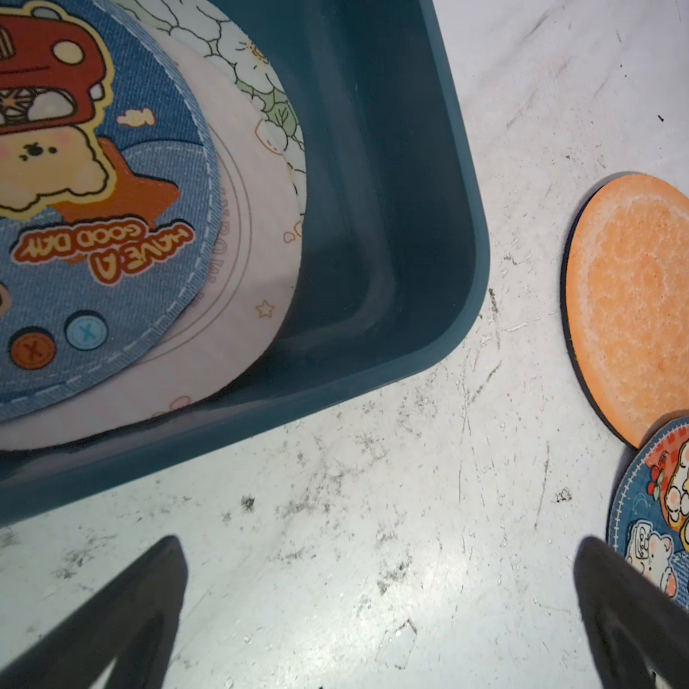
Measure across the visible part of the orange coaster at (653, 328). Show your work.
Physical span ~ 18.1 cm
Edge pixels: (614, 180), (678, 415)
Apparent span = sqrt((678 - 614)**2 + (415 - 180)**2) = 244 px
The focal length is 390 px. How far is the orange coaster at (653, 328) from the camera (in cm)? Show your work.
Depth = focal length * physical span / apparent span = 390 * 18.1 / 244 = 28.9 cm
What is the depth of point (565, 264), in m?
0.281
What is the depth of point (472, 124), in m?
0.260
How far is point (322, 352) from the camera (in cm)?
19.2
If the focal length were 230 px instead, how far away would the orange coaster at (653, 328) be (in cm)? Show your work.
Depth = focal length * physical span / apparent span = 230 * 18.1 / 244 = 17.1 cm
